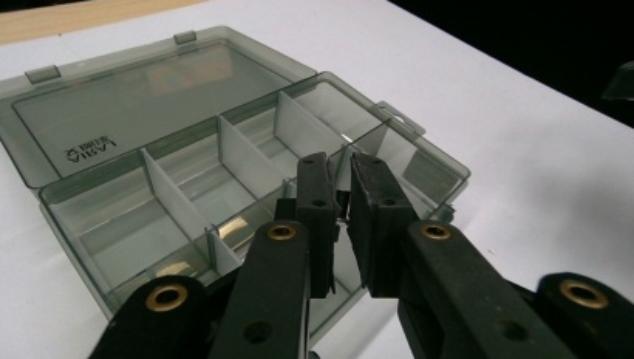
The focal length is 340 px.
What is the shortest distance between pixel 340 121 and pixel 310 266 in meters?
0.20

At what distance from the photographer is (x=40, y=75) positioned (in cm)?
24.7

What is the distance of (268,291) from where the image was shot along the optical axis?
5.6 centimetres

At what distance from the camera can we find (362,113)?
0.24 metres

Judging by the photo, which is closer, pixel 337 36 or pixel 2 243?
pixel 2 243

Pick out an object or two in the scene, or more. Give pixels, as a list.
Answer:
- box (183, 152)

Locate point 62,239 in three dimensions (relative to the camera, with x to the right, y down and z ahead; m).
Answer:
(-0.107, 0.025, 0.139)

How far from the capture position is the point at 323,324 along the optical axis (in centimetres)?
13.3

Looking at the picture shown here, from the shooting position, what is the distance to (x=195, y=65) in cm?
29.3

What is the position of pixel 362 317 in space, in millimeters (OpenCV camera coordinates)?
(25, 75, 180)

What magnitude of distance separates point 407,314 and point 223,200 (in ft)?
0.52

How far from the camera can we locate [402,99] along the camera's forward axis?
1.073 feet

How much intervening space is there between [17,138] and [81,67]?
0.09 metres

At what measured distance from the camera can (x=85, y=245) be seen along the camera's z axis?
0.18 metres

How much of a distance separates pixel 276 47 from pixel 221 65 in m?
0.08

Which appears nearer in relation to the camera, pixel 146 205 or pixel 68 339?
pixel 68 339

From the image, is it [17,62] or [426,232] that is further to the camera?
[17,62]

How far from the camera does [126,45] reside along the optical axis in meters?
0.31
